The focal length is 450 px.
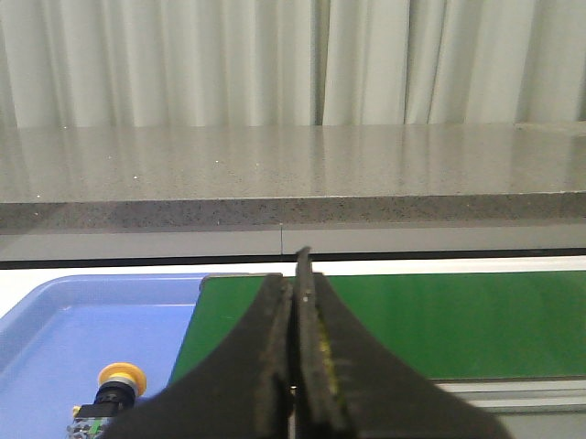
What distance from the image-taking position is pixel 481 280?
0.43 metres

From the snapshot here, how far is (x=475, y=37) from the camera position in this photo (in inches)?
41.87

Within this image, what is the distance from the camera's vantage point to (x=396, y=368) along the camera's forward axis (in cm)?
7.3

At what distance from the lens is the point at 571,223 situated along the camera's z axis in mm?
607

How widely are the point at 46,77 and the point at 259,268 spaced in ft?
2.65

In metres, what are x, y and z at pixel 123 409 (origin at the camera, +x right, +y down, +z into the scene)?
(-0.128, 0.158, 0.341)

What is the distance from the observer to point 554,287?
0.41m

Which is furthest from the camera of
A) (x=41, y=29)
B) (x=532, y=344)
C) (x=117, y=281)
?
(x=41, y=29)

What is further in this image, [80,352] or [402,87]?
[402,87]

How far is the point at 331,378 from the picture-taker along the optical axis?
0.07 meters

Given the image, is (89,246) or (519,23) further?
(519,23)

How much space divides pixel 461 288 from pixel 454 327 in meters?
0.07

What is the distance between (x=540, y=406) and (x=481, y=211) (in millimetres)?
321

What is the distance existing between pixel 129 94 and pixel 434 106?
0.74 meters

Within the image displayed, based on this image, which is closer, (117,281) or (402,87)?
(117,281)

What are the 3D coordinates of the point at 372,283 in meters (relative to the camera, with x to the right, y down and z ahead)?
(0.075, 0.081, 0.428)

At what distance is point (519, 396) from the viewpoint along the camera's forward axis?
305 millimetres

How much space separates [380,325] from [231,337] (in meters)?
0.30

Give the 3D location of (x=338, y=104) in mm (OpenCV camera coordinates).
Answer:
(110, -235, 1114)

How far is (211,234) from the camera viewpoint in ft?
1.99

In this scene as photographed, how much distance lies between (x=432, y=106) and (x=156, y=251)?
788 mm

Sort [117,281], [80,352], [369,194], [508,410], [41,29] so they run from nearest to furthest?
[508,410] → [80,352] → [117,281] → [369,194] → [41,29]

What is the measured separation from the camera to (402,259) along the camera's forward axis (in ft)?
2.03
